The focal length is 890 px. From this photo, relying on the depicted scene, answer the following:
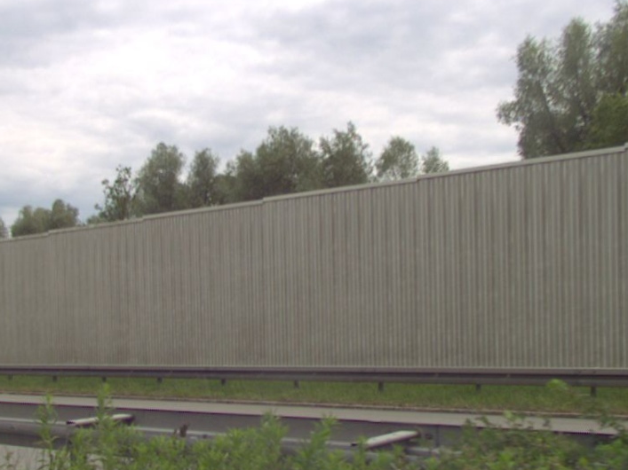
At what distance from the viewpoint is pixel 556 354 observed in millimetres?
17129

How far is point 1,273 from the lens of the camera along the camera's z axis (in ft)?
88.1

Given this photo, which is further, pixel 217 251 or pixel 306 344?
pixel 217 251

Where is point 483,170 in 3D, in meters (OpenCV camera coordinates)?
(3.24, -1.18, 18.17)

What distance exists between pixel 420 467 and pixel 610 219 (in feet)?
46.4

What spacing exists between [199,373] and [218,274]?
3.16 metres

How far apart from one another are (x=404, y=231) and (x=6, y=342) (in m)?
14.0

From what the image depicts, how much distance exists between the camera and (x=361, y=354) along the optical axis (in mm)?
19460

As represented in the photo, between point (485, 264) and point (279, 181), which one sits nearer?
point (485, 264)

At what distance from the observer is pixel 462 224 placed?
1836 cm

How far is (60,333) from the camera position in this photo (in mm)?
25067

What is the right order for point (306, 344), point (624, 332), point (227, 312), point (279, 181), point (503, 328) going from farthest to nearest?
point (279, 181) > point (227, 312) > point (306, 344) > point (503, 328) > point (624, 332)

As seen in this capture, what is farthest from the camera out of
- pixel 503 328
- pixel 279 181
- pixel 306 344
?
pixel 279 181

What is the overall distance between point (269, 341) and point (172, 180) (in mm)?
55627

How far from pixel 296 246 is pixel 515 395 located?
6.53m

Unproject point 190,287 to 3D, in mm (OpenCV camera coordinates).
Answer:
(-3149, 1280, 22307)

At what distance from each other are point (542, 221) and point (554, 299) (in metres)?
1.44

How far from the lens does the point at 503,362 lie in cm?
1768

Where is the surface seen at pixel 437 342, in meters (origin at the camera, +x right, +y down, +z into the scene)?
(2.47, 2.16, 18.46)

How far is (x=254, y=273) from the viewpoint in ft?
69.4

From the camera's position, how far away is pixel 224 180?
63.8 meters

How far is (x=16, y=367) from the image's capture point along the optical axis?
26.2m

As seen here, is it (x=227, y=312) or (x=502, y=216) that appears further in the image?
(x=227, y=312)
